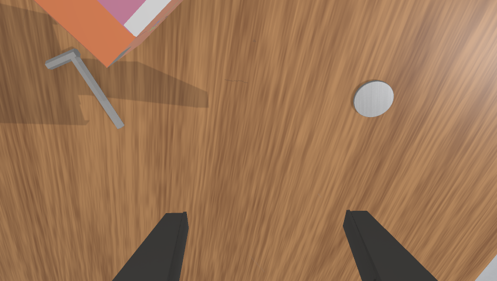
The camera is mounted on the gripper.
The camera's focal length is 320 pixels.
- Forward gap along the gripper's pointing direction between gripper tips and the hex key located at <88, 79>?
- 3.1 inches.
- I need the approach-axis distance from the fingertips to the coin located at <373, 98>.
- 2.9 inches.
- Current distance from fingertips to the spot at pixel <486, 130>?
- 6.0 inches.
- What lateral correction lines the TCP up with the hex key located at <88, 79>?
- Left by 3.7 inches.
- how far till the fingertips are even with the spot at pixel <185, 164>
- 3.1 inches.
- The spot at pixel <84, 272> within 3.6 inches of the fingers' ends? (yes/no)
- No.
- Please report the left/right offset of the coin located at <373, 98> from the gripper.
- Right by 2.6 inches.
